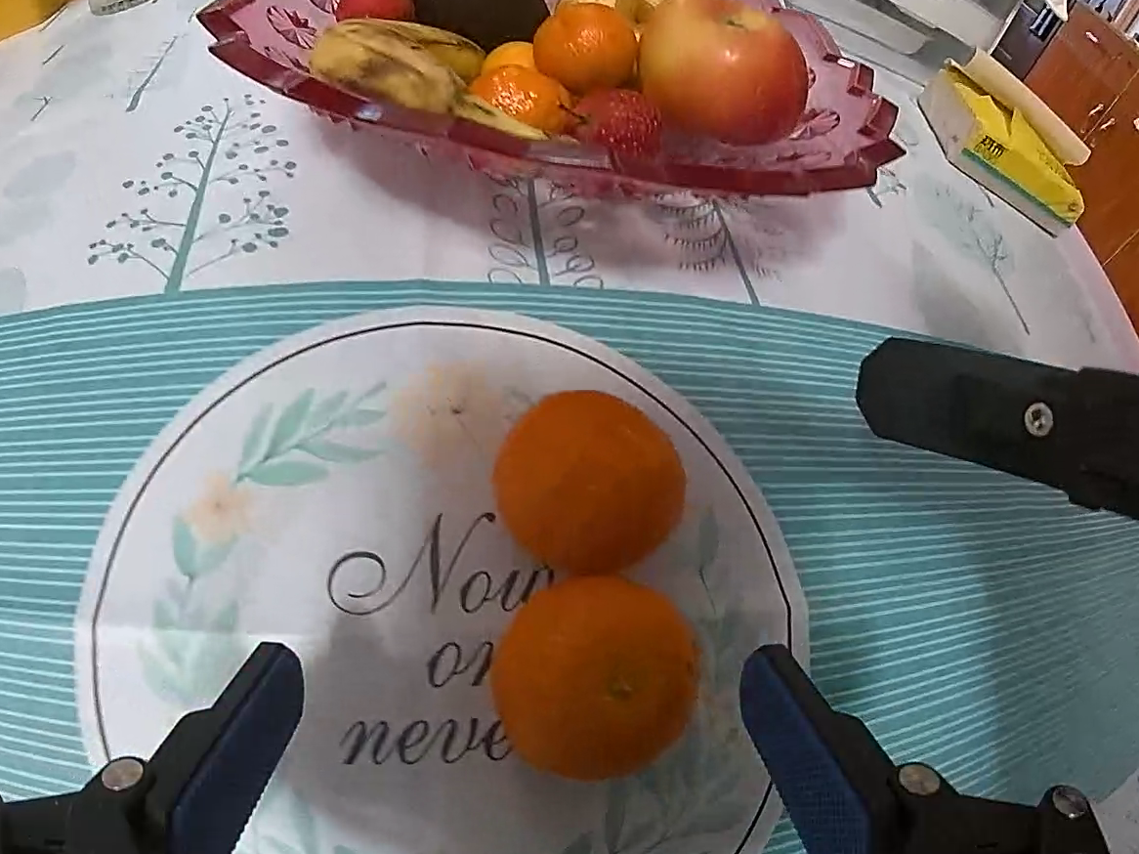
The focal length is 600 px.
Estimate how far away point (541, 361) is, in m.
0.180
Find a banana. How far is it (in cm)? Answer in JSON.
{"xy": [362, 58], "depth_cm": 12.8}
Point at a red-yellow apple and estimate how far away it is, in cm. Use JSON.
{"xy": [721, 67], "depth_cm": 16.3}
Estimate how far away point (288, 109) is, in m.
0.217
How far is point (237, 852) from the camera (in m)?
0.117
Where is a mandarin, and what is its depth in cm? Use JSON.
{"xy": [596, 662], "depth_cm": 11.3}
